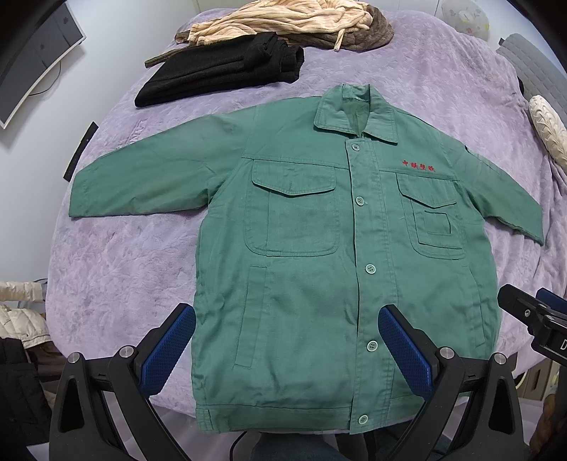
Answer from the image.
<question>Locate a purple bedspread and estimate the distance from the camera (meters).</question>
<answer>[117, 269], 0.262 m</answer>
<question>Which would the camera see as farther away: the surface at [387, 359] or the surface at [201, 125]?</question>
<answer>The surface at [201, 125]</answer>
<question>Where in the image do you see a green jacket, and how far from the camera (in meters)?</question>
<answer>[319, 248], 0.265 m</answer>
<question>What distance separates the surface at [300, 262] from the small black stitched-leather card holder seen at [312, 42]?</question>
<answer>No small black stitched-leather card holder in this image</answer>
